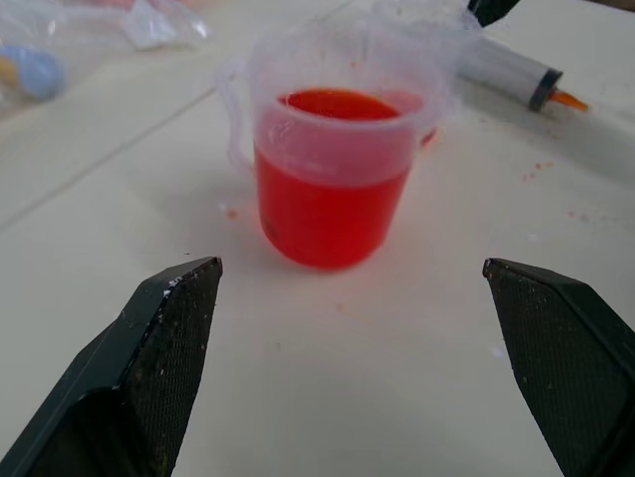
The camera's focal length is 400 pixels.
**Now determine: the point at (177,273) or the point at (331,106), which is farther from the camera?**
The point at (331,106).

**The point at (214,284) — depth? A rough figure will do.**
10 centimeters.

**Pick the farther one: the point at (223,201) or the point at (613,106).**
The point at (613,106).

**distance from camera to the point at (588,392)? A rough figure will do.**
6 centimeters.

**How far away from the viewer does the point at (318,203) sit? A rough figure will do.**
19 centimeters.

**If you measured straight from the point at (613,106) to the point at (214,284) with a ruler, what would you get? A rough figure will do.**
45 centimeters.

